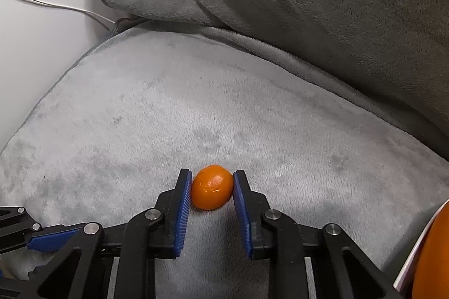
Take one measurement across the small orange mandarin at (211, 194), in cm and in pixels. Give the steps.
True size ≈ 2.9 cm
Opposite edges: (209, 211), (215, 164)
Size in the image = √((215 - 209)² + (211 - 164)²) = 47 px
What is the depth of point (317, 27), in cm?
12.4
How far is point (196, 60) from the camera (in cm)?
19.9
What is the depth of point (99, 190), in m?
0.14
